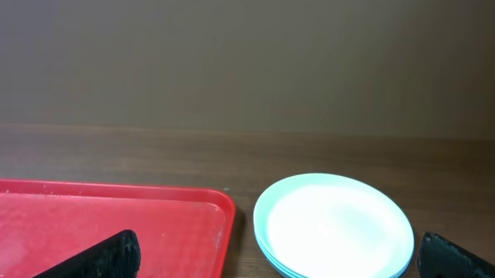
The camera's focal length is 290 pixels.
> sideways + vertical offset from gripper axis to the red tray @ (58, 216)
28.1 cm left; 17.0 cm down
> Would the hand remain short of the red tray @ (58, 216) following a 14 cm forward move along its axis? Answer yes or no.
yes
